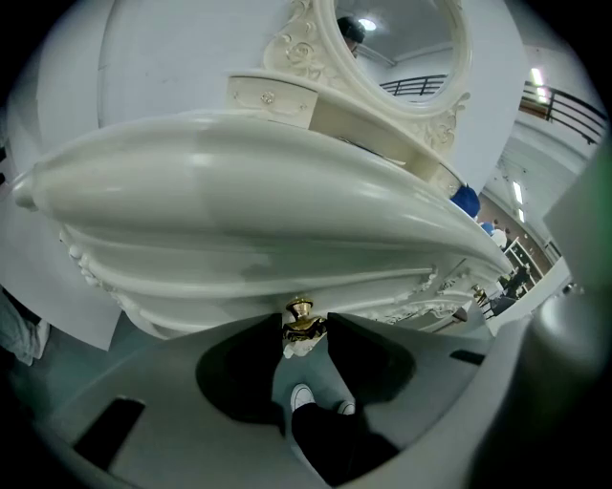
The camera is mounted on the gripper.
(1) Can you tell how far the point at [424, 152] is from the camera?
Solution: 11.3 in
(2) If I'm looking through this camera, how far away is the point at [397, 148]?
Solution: 12.8 in
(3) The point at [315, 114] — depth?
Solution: 9.6 in
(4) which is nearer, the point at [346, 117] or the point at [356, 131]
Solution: the point at [346, 117]
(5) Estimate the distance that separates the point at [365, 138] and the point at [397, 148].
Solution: 3.8 in
